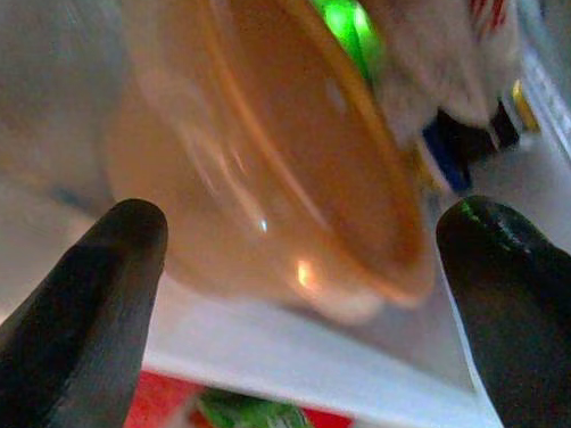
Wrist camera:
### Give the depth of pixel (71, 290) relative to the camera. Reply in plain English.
From where the picture was taken, pixel (71, 290) is about 65 mm away.

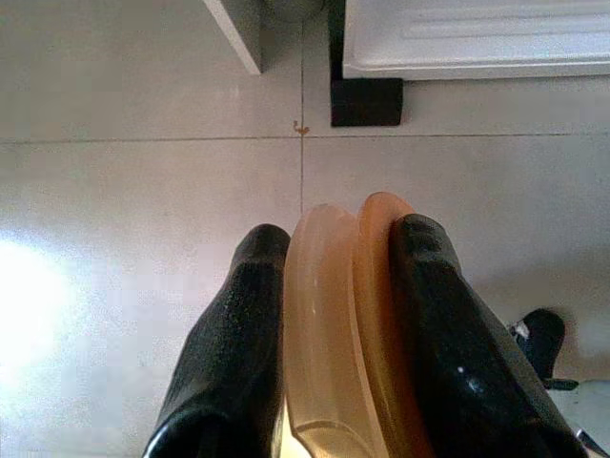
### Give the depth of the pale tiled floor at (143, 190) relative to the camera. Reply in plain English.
From where the picture was taken, the pale tiled floor at (143, 190) is about 668 mm away.

